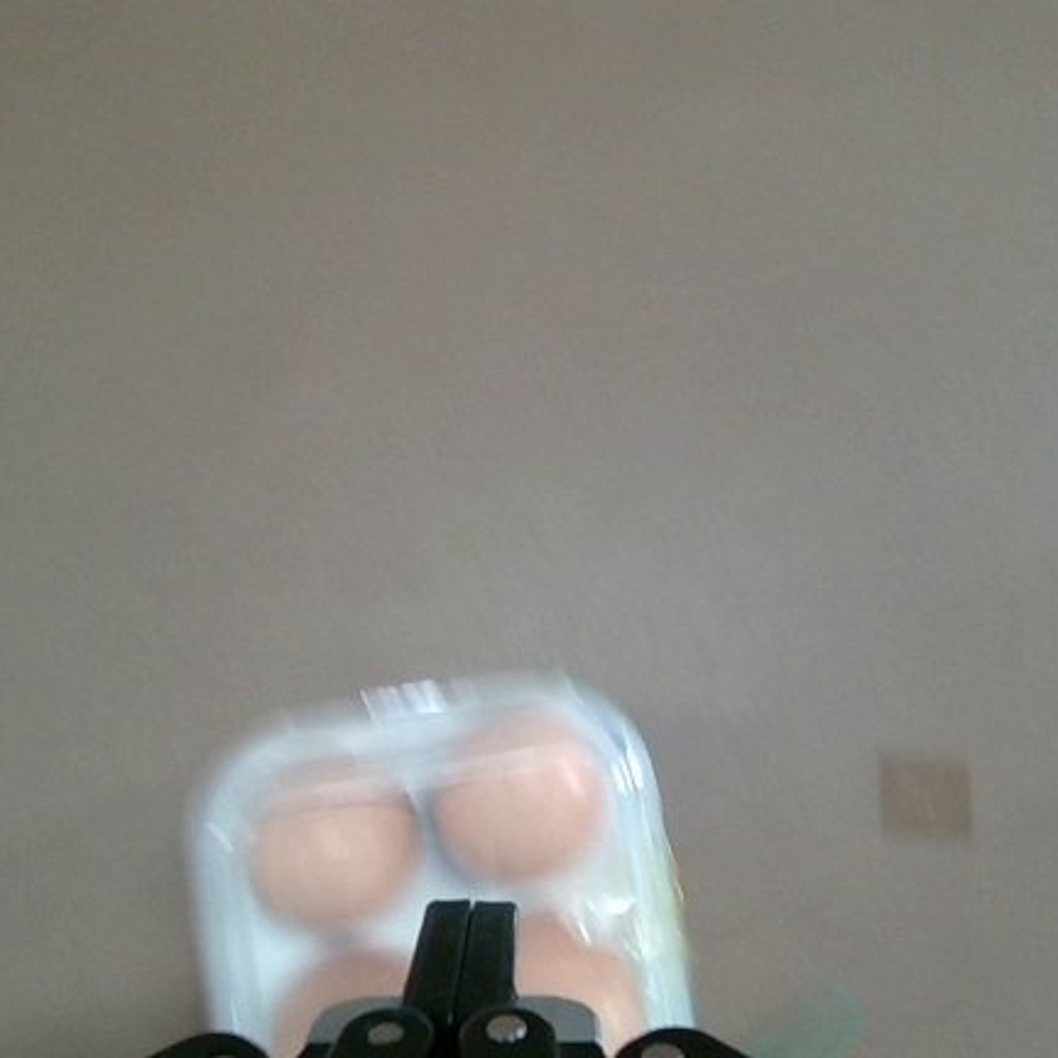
Input: From the camera, how far is the egg at [520, 794] in meters? Answer in JSON.
Output: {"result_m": 0.230}
Input: What gripper opening do I need for the egg at [520, 794] in meters? Answer in JSON.
Output: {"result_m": 0.043}
